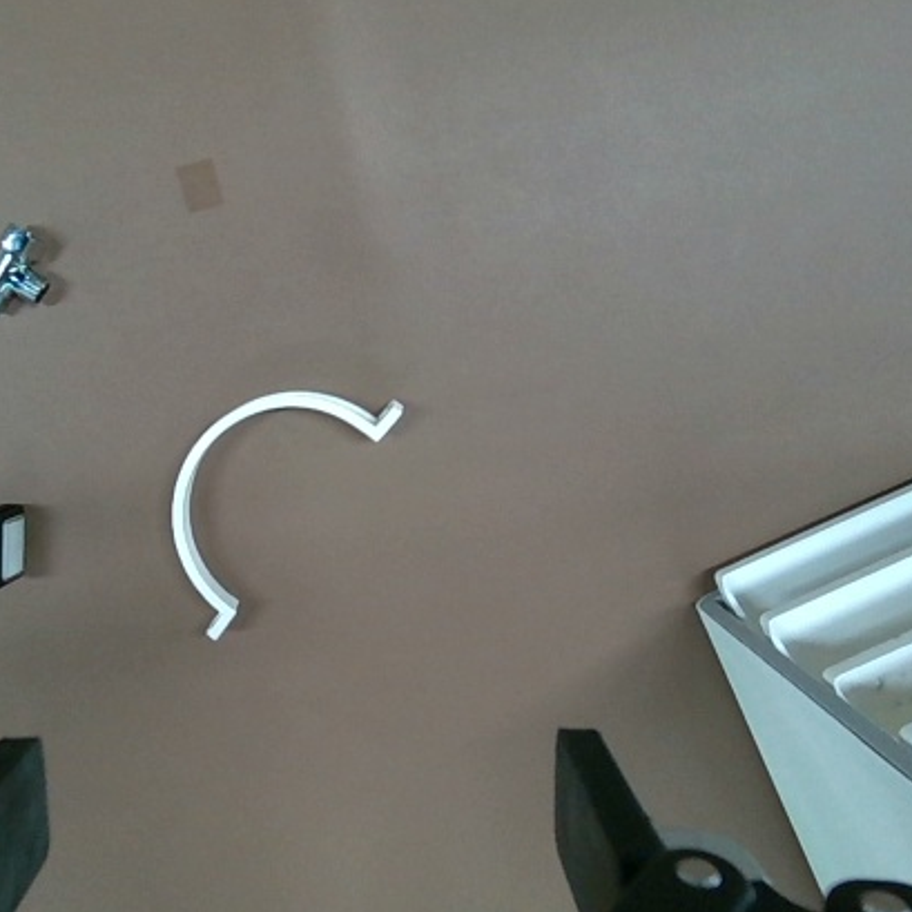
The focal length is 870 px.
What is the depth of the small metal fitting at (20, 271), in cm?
56.9
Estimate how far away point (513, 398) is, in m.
0.579
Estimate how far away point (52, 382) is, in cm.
57.0
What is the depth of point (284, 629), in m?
0.596
